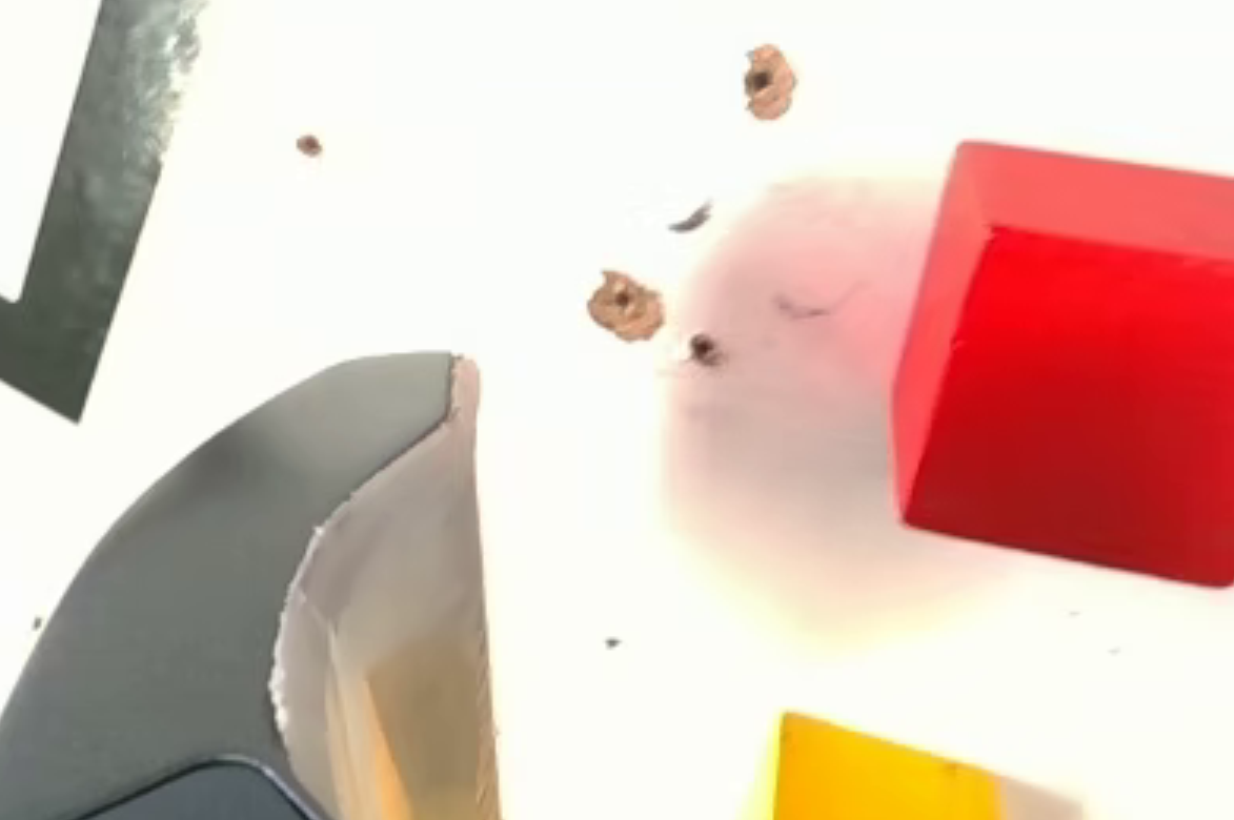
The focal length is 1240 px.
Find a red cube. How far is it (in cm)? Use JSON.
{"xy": [1125, 364], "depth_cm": 13.9}
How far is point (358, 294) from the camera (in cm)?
20.5
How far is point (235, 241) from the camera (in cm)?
20.6
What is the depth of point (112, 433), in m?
0.232
